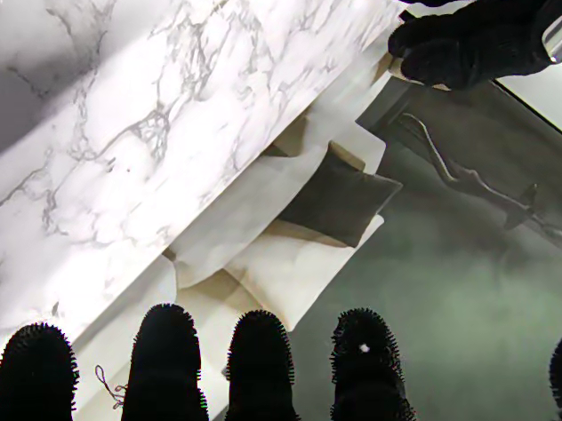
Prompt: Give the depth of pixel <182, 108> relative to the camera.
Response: Pixel <182, 108> sits about 30.0 cm away.

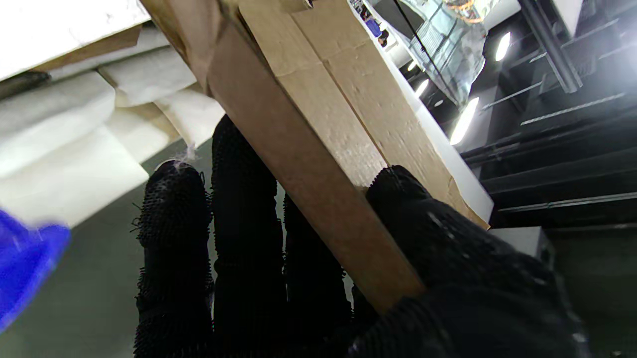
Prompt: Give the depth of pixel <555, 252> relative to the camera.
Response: Pixel <555, 252> sits about 219.5 cm away.

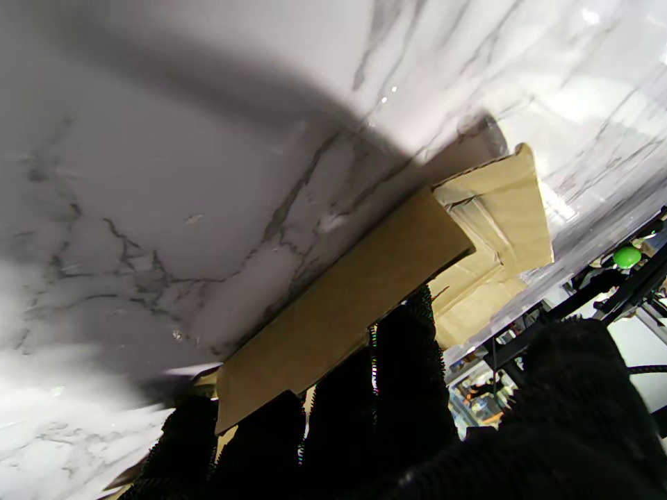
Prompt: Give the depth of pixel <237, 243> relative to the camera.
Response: Pixel <237, 243> sits about 9.4 cm away.

